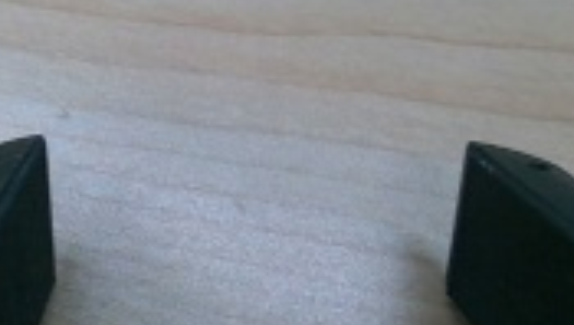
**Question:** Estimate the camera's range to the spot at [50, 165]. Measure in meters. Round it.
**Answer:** 0.11 m.

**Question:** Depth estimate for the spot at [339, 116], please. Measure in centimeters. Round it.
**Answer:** 13 cm.

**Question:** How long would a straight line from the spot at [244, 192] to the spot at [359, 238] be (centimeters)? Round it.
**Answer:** 2 cm.

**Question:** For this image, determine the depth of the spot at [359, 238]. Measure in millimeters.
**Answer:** 115 mm.

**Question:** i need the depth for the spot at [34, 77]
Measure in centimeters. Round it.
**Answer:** 12 cm.

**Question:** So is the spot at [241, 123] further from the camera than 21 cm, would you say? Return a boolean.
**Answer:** False

